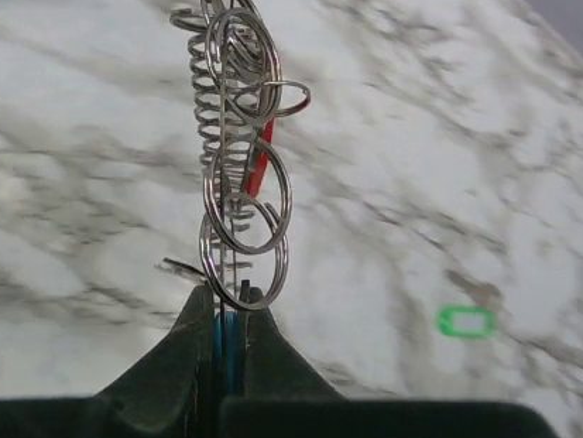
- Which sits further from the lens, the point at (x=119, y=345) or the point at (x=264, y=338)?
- The point at (x=119, y=345).
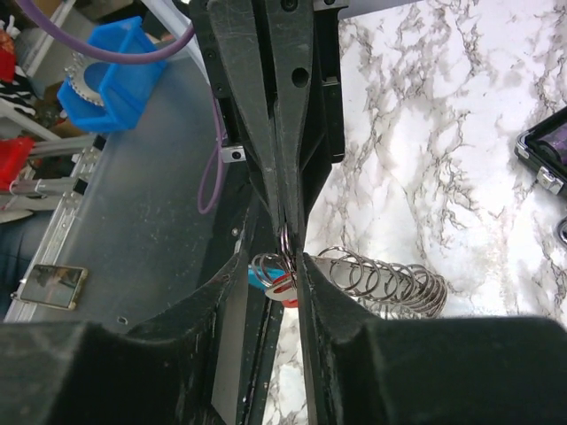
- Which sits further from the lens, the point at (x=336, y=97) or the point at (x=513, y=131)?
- The point at (x=513, y=131).
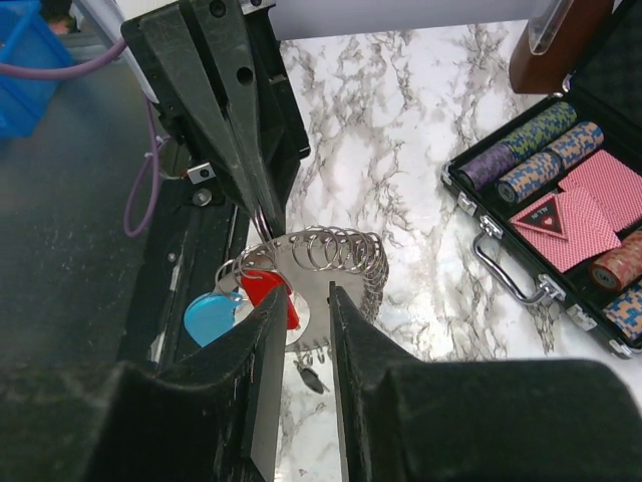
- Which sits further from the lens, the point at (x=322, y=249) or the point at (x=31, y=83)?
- The point at (x=31, y=83).
